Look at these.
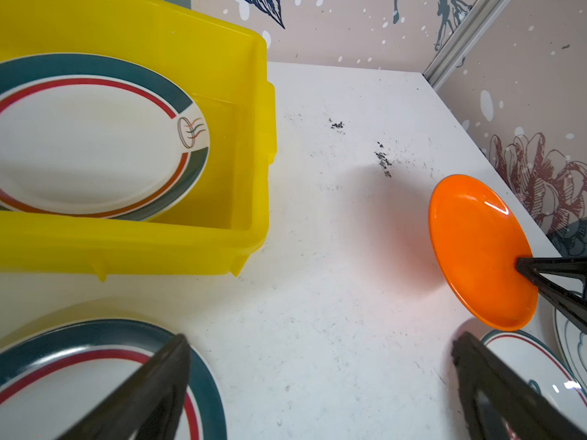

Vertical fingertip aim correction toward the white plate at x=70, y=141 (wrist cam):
Up.
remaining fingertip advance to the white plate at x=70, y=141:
183 millimeters.
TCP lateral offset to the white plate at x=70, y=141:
Left by 224 millimeters.
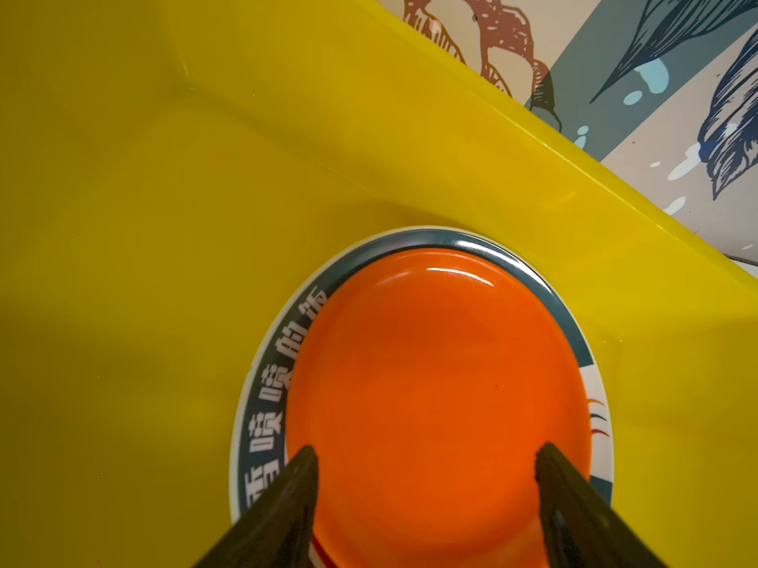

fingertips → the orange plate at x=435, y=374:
68 millimeters.
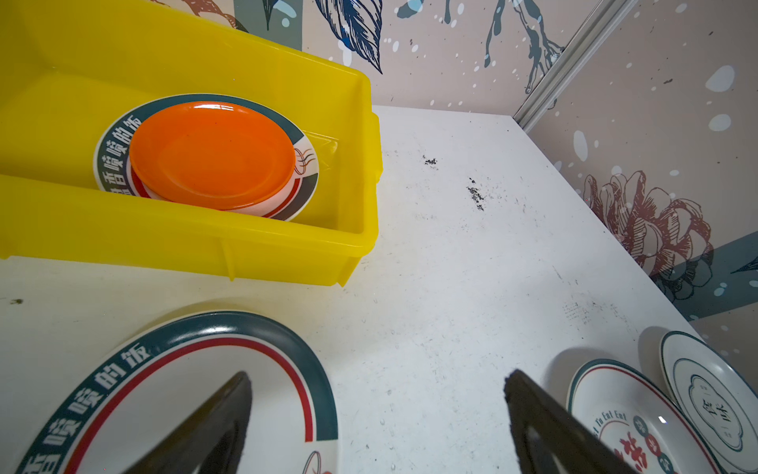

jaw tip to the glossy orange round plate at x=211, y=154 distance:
285 millimeters.
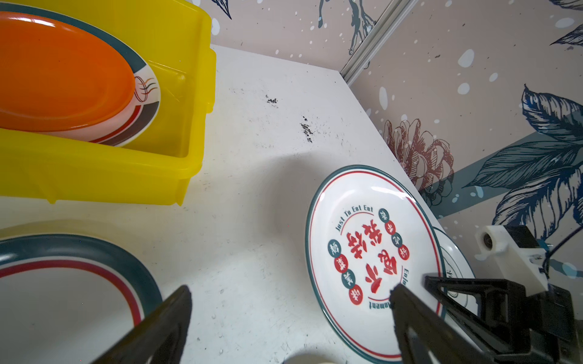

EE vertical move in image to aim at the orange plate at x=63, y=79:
Up.
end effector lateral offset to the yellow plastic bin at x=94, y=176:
Left by 155 millimeters.
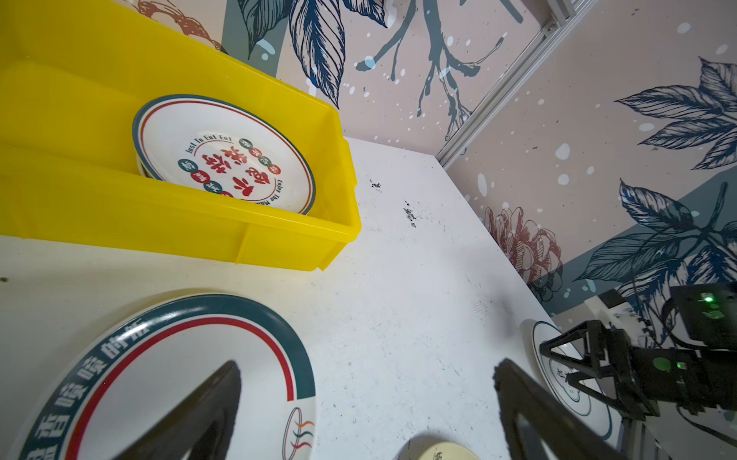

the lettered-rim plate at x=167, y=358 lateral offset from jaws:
Left by 157 millimeters.
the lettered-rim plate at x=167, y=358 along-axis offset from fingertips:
79 millimeters.
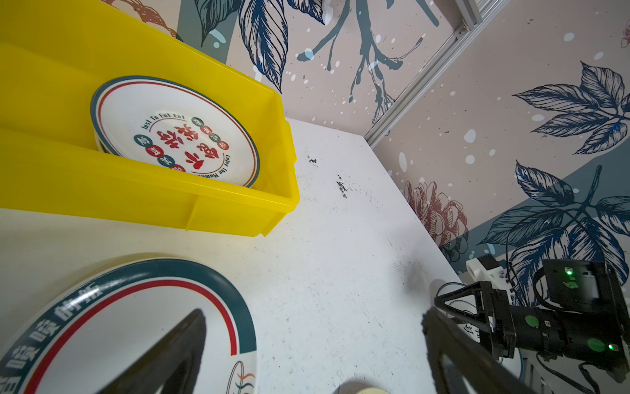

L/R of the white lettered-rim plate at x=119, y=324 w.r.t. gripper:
Left.
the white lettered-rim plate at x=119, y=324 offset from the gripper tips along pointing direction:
63 millimeters.
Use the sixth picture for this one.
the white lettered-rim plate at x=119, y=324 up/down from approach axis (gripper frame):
Down by 92 millimeters.
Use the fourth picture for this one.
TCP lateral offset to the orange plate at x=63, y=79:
Left by 236 millimeters.
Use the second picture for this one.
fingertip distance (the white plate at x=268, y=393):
78 millimeters.
